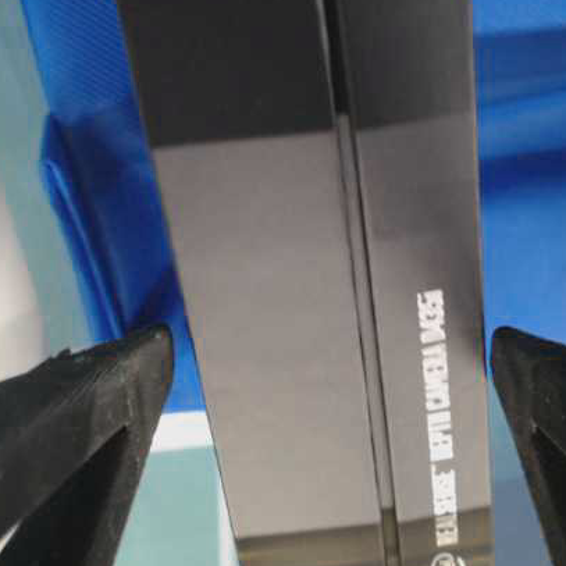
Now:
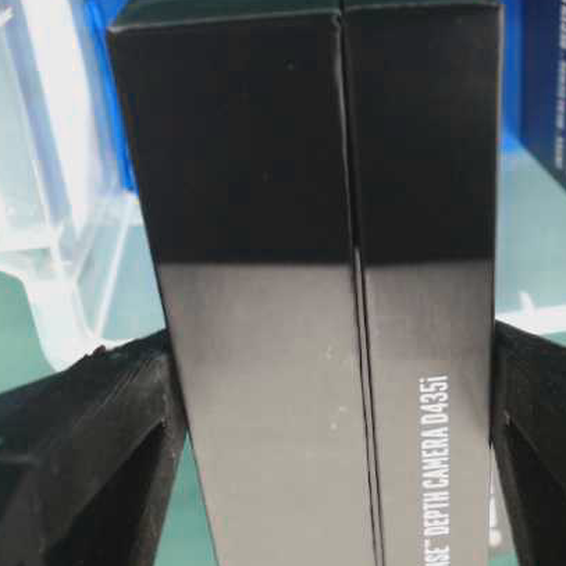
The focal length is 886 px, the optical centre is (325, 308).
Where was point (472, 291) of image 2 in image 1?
moved
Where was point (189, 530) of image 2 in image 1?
out of view
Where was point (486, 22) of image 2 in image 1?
out of view
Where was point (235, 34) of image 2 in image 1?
out of view
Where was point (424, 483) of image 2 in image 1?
moved
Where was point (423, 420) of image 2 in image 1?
moved
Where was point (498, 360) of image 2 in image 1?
on the gripper
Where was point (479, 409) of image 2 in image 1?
moved
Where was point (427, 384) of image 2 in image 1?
moved
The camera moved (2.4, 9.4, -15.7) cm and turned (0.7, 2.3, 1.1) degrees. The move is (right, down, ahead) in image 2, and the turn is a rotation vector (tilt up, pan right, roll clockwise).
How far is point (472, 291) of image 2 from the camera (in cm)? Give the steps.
Match in image 1: it moved, so can't triangulate
Estimated depth ≈ 13.9 cm
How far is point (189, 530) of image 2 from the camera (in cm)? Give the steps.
Match in image 1: out of view, so can't triangulate
Estimated depth ≈ 56.2 cm
